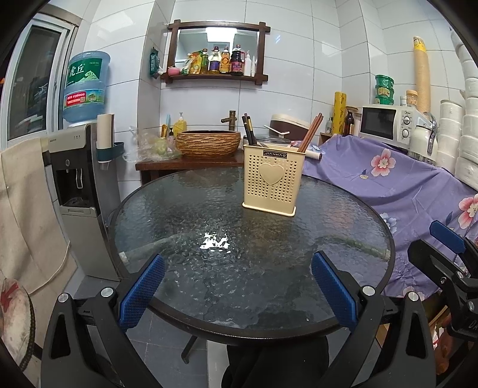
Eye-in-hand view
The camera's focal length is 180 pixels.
Can u tell how long the woven basin is
Answer: Around 35.9cm, longest side.
Which one is farther, camera-wise: the woven basin or the cream perforated utensil holder?
Answer: The woven basin is the more distant one.
